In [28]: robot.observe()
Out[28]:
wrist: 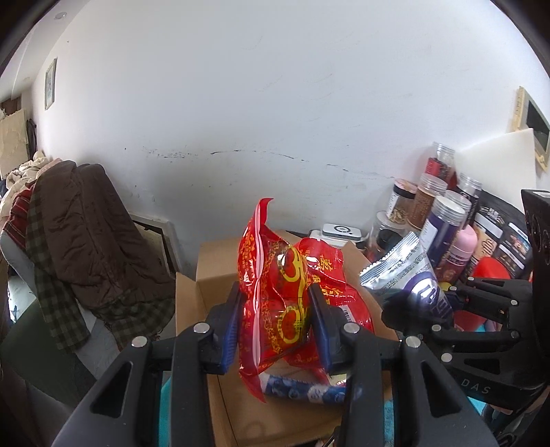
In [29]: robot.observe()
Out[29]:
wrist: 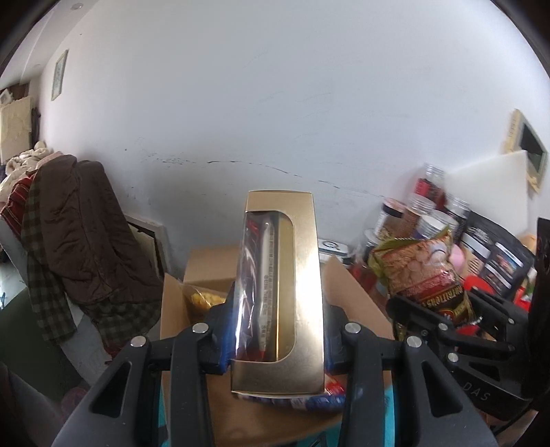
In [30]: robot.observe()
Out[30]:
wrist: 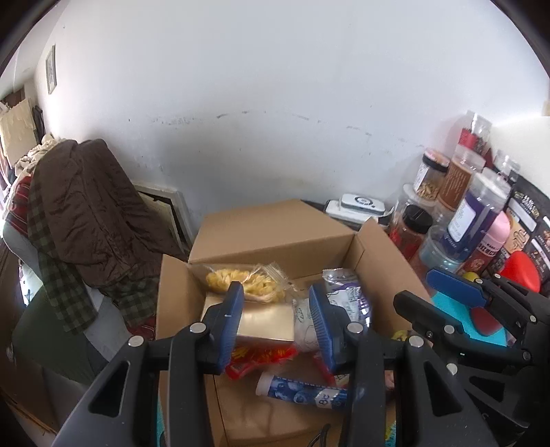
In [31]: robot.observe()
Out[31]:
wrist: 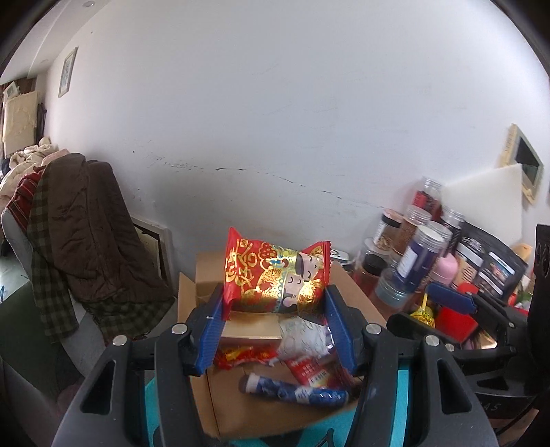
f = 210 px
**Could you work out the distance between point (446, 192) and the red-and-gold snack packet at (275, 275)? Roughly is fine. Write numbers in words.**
Fifty-three centimetres.

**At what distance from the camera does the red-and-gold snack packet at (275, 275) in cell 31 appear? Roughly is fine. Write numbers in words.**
Eleven centimetres.

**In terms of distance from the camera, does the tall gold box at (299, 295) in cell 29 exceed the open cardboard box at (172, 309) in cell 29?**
No.

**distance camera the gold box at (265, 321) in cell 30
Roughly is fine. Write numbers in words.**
Twenty-one centimetres.

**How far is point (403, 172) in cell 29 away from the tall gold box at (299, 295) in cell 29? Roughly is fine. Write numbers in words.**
Forty-seven centimetres.

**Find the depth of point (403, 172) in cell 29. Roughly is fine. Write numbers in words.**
Forty-one centimetres.

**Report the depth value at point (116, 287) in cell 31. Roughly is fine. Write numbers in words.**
Fifty-four centimetres.

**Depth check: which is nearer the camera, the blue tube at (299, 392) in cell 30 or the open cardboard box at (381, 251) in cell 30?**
The blue tube.

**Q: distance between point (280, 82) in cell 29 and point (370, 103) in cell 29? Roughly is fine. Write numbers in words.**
Twenty-one centimetres.

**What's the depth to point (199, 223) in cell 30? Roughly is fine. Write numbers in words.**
Seventy-eight centimetres.

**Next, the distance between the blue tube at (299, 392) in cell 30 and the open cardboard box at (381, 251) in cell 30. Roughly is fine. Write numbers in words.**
Twenty centimetres.

